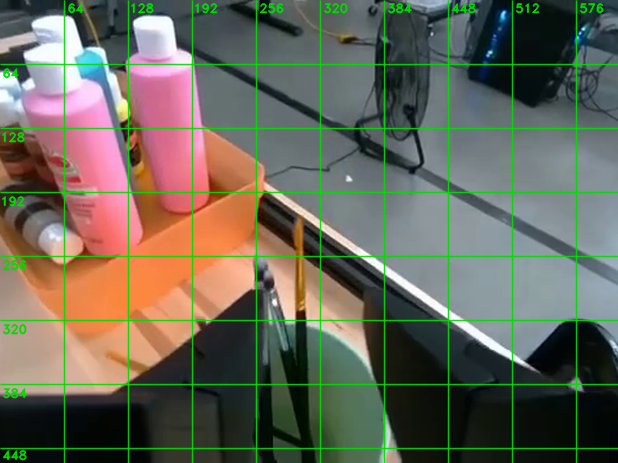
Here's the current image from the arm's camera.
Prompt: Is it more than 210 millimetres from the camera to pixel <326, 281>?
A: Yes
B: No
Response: A

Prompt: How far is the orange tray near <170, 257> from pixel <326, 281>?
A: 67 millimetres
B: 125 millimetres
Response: B

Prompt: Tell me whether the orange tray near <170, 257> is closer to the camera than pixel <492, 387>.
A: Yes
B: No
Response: B

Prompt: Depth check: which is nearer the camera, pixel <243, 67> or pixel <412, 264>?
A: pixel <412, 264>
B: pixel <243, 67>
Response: A

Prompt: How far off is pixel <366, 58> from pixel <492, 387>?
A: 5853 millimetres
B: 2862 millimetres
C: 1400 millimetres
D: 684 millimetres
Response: B

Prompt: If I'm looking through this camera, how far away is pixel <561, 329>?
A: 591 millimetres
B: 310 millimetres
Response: B

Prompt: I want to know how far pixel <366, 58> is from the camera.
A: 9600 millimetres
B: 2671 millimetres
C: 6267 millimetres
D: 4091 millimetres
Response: B

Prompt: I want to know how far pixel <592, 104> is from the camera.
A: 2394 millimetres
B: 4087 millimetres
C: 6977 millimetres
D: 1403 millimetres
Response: A

